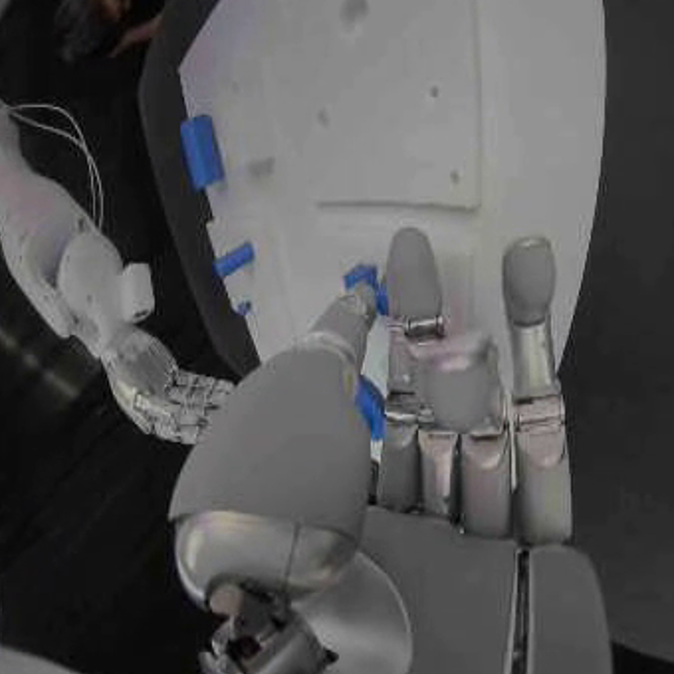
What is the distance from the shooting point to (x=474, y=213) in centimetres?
10.9

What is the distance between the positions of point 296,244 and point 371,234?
3.23 inches

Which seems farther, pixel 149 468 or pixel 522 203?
pixel 149 468

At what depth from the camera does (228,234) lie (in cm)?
29.2

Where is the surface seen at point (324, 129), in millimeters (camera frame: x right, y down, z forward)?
(-10, -97, 143)

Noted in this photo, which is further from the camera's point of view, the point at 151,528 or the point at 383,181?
the point at 151,528

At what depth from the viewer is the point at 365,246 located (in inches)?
6.55

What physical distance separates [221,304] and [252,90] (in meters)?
0.36

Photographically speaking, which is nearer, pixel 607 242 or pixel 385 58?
pixel 607 242

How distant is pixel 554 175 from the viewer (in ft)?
0.25

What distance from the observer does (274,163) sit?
0.20 meters

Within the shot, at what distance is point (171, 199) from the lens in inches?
18.75

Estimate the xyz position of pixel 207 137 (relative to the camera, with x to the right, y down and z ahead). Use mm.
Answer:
(-136, -162, 237)

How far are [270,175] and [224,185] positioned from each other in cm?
10.0

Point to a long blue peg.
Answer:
[371, 413]

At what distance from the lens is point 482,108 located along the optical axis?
0.283 feet

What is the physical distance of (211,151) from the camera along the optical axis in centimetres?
24.4

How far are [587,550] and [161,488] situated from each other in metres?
1.18
